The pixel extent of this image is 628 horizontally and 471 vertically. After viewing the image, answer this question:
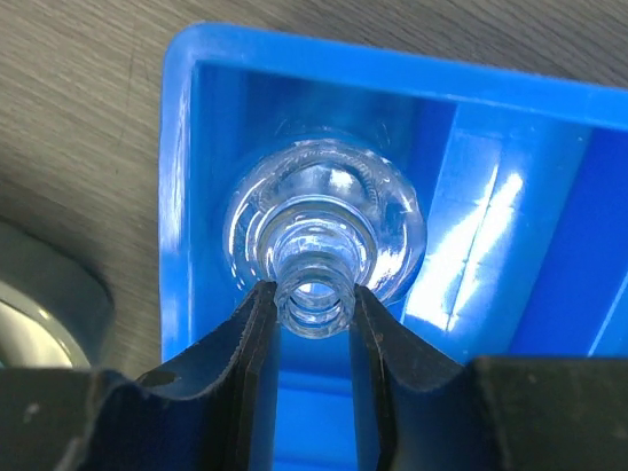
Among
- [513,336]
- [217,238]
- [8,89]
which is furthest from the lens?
[513,336]

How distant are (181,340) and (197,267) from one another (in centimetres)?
3.0

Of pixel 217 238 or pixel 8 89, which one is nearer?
pixel 217 238

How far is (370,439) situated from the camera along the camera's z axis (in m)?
0.080

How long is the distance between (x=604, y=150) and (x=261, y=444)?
19.6 centimetres

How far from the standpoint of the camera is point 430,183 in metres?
0.223

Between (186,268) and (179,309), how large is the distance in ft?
0.057

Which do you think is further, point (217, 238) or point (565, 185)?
point (565, 185)

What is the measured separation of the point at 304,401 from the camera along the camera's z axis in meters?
0.243

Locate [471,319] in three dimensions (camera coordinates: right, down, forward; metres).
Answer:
(0.090, 0.048, 0.254)

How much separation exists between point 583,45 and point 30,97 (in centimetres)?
25.6

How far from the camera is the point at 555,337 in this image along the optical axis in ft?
0.705

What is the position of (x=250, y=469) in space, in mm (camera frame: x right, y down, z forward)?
(-11, 40, 76)

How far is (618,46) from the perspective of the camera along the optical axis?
19.4 cm

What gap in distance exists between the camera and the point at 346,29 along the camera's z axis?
0.644 feet

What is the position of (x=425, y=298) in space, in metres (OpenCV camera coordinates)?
(0.062, 0.035, 0.249)

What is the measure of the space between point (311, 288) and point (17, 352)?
187mm

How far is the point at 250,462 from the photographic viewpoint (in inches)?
3.00

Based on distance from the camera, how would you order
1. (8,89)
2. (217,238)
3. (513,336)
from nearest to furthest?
(217,238) → (8,89) → (513,336)

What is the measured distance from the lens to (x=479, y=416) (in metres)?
0.036

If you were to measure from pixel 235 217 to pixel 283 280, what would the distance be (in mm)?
32

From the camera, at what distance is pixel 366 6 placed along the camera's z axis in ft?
0.630
